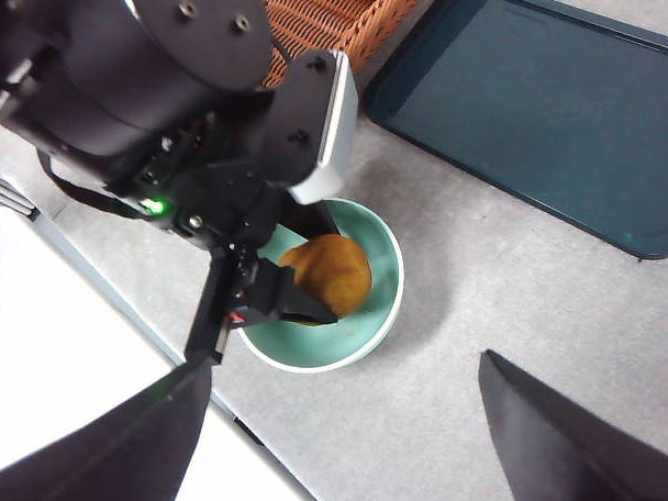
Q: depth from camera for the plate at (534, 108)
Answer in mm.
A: 378 mm
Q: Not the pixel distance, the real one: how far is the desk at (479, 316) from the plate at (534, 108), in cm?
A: 16.9 cm
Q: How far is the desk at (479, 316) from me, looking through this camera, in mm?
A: 339 mm
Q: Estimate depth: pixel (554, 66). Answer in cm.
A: 38.6 cm
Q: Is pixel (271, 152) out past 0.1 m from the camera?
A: Yes
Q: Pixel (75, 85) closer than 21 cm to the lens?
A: Yes
